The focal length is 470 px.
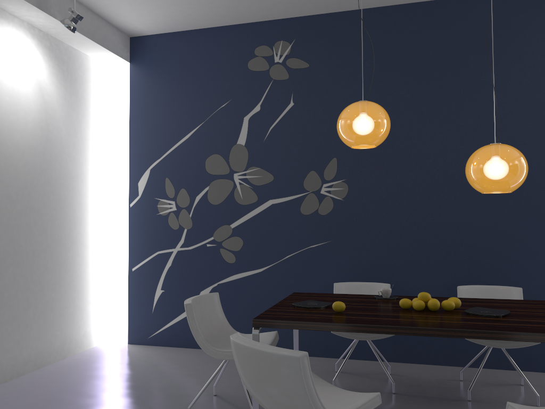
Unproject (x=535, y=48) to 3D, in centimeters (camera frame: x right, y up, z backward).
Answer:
(241, 143, -433)

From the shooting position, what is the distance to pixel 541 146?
14.1 feet

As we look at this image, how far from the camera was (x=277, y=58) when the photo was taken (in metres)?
4.97

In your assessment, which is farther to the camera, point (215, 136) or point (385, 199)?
point (215, 136)

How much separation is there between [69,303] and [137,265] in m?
0.81

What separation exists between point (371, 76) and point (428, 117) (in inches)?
27.4

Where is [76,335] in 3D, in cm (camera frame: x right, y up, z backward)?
(-204, -137, -492)

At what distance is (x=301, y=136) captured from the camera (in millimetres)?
4871

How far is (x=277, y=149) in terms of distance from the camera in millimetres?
4932

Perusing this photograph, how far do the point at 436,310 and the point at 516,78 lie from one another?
8.50 feet

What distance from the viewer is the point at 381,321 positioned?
8.75ft

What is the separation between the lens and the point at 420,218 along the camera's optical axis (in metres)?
4.53

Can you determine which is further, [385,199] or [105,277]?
[105,277]

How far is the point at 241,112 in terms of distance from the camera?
505 centimetres

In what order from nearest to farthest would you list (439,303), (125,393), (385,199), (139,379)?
(439,303) → (125,393) → (139,379) → (385,199)

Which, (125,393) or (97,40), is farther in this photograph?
(97,40)

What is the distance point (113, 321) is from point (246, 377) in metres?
3.86

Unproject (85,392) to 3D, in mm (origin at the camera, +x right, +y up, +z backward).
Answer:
(-1498, -1506, -3789)

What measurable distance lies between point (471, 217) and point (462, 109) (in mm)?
1016

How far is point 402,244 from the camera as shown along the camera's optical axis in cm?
457

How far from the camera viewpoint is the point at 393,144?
4.63 m

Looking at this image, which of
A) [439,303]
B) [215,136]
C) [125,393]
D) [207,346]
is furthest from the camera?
[215,136]

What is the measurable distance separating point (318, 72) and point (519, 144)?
2040 mm
